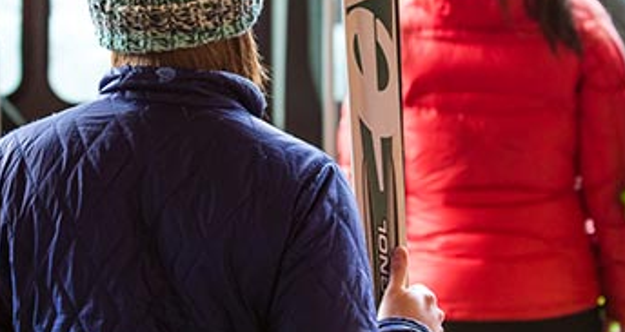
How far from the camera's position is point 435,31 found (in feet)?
22.8

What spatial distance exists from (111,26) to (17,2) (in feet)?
22.8

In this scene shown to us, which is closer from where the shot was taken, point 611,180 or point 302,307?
point 302,307

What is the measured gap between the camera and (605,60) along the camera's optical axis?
699cm

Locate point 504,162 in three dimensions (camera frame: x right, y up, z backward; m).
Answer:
(0.41, 0.01, -6.89)

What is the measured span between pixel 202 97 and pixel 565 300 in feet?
11.4

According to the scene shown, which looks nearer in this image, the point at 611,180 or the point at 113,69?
the point at 113,69

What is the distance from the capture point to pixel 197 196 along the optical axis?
136 inches

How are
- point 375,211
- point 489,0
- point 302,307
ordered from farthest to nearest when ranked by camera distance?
point 489,0
point 375,211
point 302,307

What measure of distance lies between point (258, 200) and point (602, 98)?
362 centimetres

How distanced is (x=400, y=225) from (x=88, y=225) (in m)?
1.40

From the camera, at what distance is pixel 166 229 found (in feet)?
11.3

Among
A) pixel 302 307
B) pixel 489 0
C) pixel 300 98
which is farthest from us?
pixel 300 98

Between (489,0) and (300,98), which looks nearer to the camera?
(489,0)

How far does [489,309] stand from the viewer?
6.90m

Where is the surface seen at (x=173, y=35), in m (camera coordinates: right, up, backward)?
(-0.15, 0.15, -3.55)

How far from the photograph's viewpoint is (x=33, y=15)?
34.5ft

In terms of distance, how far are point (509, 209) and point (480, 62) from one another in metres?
0.33

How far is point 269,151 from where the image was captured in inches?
138

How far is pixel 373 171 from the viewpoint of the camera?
15.9ft

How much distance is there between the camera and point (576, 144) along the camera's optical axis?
704 cm

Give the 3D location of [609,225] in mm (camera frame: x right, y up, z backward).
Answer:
(652, -131, -7004)

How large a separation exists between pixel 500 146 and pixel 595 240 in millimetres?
392
